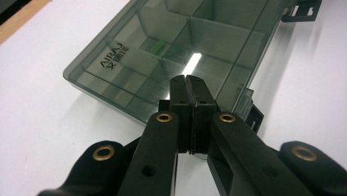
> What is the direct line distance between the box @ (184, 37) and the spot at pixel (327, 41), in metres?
0.14 m.
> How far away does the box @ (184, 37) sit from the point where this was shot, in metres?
0.16 m.
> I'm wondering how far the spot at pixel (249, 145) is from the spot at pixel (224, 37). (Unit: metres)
0.12 m.
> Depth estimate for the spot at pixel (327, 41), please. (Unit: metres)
0.17 m.
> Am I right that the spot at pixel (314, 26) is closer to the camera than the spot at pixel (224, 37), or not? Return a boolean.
False
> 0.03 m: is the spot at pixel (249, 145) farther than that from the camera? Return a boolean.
True
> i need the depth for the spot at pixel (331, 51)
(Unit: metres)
0.16 m.
